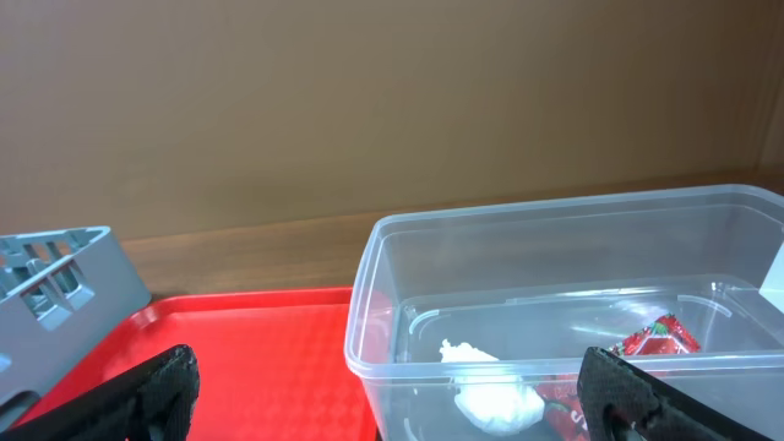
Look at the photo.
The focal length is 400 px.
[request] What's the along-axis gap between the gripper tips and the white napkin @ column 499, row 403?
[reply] Roughly 0.102 m ahead of the tips.
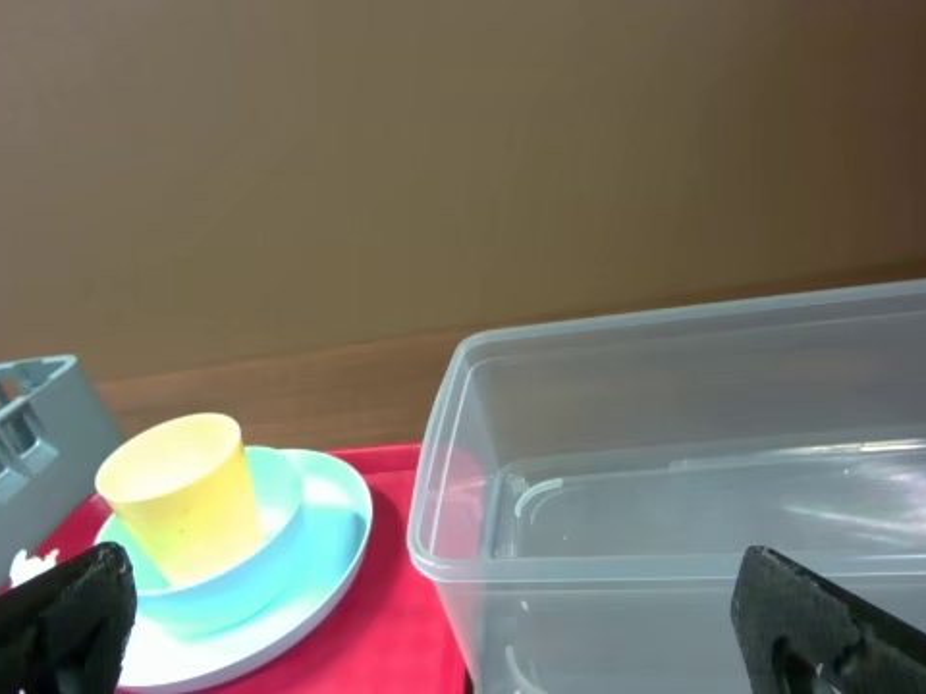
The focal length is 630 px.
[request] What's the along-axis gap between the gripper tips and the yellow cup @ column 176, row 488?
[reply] Roughly 0.169 m ahead of the tips.
